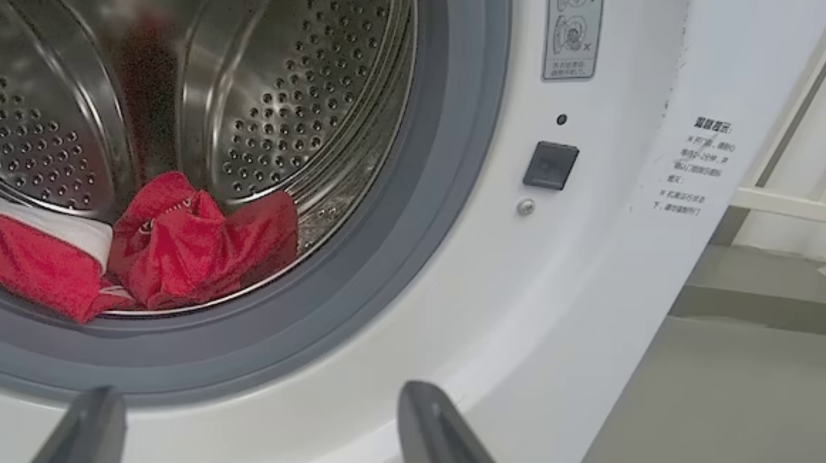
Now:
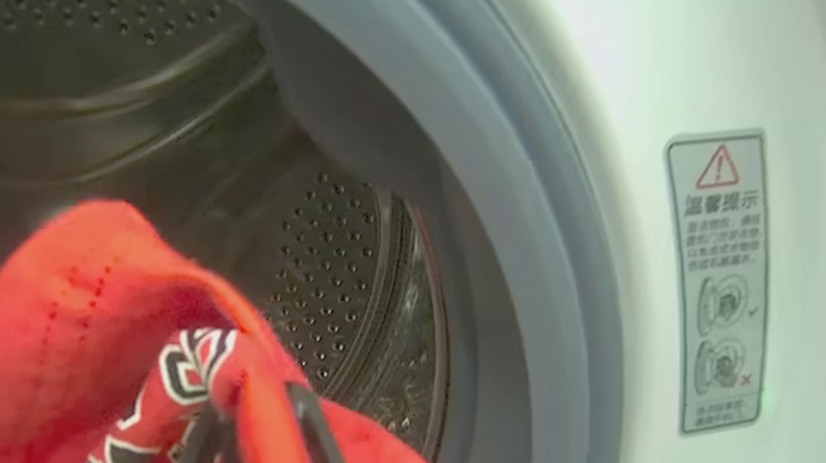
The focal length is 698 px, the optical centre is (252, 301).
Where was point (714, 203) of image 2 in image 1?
out of view
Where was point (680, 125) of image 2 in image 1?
out of view
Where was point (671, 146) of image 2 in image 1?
out of view
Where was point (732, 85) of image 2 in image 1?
out of view
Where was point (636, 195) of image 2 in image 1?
out of view
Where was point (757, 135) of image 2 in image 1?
out of view
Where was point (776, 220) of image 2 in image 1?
out of view
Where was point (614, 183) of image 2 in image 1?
out of view
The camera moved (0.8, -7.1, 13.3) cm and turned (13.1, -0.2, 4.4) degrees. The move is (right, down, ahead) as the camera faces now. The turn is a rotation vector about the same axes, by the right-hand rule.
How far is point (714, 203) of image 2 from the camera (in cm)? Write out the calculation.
In image 1: out of view, so can't triangulate
Depth ≈ 16.1 cm
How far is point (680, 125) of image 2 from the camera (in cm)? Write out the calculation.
In image 1: out of view, so can't triangulate
Depth ≈ 15.3 cm
